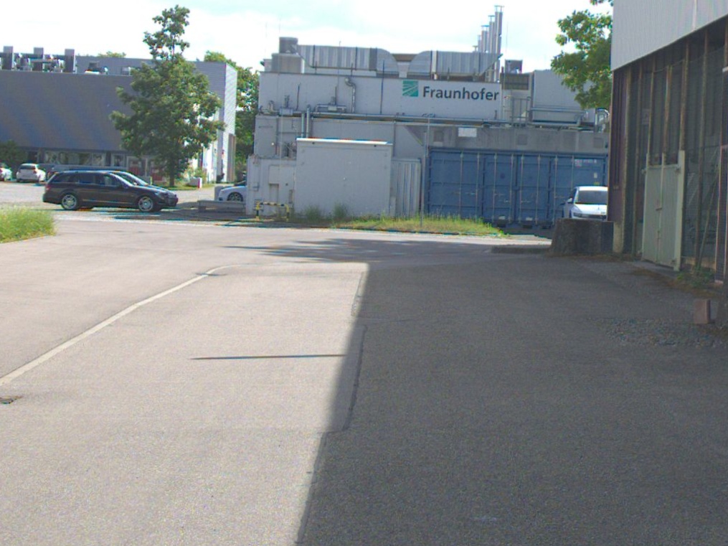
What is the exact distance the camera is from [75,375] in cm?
1914

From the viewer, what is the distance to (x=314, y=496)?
1165 centimetres

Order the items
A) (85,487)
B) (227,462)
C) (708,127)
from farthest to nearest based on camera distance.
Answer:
(708,127)
(227,462)
(85,487)

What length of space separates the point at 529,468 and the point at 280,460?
4.38 feet

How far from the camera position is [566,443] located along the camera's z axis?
14266mm

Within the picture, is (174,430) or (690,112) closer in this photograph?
(174,430)

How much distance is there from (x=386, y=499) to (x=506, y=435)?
10.2 feet

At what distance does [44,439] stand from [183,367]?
5.51 meters

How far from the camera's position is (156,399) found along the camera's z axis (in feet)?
56.5

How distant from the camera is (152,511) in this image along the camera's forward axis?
11074mm

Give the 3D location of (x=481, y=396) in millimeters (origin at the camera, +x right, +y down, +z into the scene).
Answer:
(830, 862, 17322)

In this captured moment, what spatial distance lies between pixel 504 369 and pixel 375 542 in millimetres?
9636

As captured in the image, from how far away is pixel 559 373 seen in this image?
19387 mm

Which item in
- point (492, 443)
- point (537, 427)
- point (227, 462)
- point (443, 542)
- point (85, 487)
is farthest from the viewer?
point (537, 427)

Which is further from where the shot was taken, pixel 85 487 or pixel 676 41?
pixel 676 41

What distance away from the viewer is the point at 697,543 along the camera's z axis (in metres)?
10.3

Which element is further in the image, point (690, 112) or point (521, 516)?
point (690, 112)

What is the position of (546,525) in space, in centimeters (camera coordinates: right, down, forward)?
(80, 110, 1078)

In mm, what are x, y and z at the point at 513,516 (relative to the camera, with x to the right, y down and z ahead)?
(673, 1089, 11088)

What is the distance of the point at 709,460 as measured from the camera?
1341 cm

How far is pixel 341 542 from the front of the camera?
33.3ft

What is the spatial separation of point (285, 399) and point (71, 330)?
7373 mm

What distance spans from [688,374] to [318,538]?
31.5 feet
